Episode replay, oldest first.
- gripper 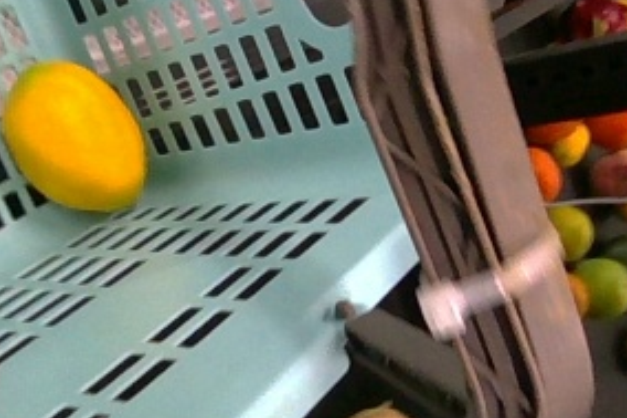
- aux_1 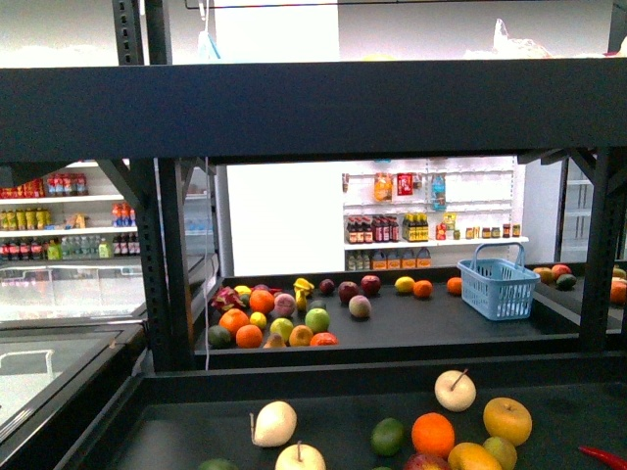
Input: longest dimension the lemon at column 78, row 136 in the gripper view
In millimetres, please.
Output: 80
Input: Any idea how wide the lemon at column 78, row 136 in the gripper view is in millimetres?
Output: 56
